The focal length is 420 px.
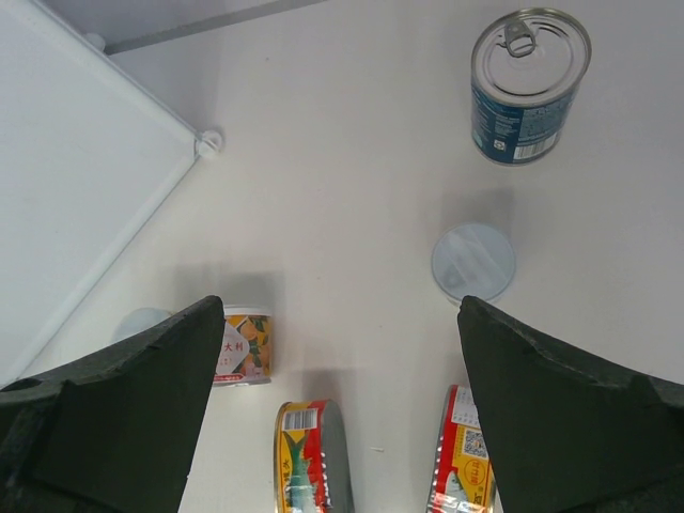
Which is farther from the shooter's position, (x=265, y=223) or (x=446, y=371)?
(x=265, y=223)

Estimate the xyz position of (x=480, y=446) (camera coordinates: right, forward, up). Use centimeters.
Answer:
(9.9, 30.5, -14.0)

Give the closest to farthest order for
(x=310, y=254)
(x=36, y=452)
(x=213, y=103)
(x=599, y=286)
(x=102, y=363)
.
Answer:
(x=36, y=452) < (x=102, y=363) < (x=599, y=286) < (x=310, y=254) < (x=213, y=103)

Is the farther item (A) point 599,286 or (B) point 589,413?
(A) point 599,286

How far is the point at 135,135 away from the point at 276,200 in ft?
0.527

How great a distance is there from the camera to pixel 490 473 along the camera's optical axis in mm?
298

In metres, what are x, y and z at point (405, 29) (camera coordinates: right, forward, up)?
(0.071, 0.485, 0.266)

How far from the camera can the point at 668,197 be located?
1.207 ft

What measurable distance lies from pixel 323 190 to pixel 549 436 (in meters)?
0.404

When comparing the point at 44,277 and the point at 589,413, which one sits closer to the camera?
the point at 589,413

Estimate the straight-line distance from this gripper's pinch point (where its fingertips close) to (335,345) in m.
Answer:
0.282

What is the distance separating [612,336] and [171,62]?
0.624m

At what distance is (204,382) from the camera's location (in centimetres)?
12.9

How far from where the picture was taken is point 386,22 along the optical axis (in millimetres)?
495

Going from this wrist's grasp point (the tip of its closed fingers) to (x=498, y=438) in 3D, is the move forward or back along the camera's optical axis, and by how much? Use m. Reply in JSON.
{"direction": "back", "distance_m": 0.039}

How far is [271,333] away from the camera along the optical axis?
1.454 feet

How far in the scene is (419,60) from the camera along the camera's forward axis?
0.471m

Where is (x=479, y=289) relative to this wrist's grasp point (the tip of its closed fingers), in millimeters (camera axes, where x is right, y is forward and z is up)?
(108, 181, -9)

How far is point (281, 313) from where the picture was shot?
1.464 ft

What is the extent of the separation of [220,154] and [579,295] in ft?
1.394

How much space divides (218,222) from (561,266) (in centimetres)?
37.0

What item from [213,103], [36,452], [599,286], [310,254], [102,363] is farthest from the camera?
[213,103]

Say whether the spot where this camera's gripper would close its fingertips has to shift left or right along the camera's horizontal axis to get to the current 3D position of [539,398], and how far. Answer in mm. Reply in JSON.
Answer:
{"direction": "right", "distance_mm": 42}

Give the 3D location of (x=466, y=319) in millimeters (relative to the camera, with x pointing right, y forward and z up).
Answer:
(40, 138, -21)

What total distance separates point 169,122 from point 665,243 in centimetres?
50.1

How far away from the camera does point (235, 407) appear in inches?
17.16

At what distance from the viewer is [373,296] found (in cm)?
42.2
